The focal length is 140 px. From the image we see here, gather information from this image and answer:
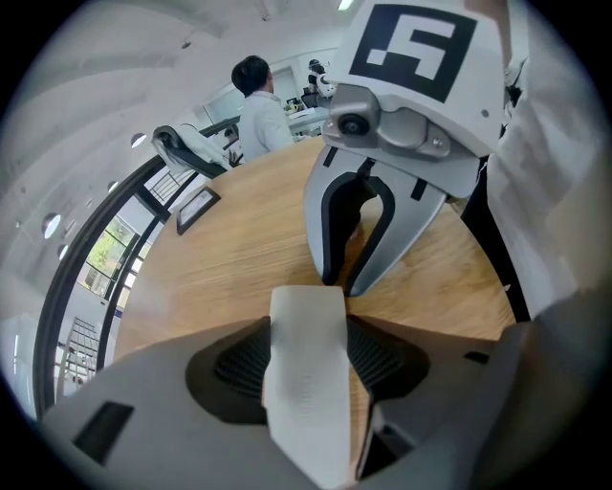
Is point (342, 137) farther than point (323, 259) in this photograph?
No

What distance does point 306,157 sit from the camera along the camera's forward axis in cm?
35.0

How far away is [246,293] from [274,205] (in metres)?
0.16

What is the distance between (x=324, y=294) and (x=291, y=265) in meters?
0.07

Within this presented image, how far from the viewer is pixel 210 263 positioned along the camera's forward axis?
0.712 feet

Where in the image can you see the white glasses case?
(307, 384)

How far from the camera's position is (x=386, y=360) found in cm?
4.9

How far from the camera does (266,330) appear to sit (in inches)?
3.43

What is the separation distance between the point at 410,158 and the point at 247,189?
35.8 cm

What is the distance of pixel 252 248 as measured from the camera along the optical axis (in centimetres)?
20.8

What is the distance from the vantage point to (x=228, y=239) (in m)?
0.24

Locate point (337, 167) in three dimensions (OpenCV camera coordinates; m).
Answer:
(0.022, -0.057, 0.097)

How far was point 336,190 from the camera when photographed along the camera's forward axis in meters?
0.10

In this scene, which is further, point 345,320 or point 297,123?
point 297,123

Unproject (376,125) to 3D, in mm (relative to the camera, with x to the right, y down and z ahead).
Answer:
(38, -65, 61)

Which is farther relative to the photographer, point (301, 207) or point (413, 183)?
point (301, 207)

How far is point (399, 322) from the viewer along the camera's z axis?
0.348 feet

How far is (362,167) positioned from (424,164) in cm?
3.9
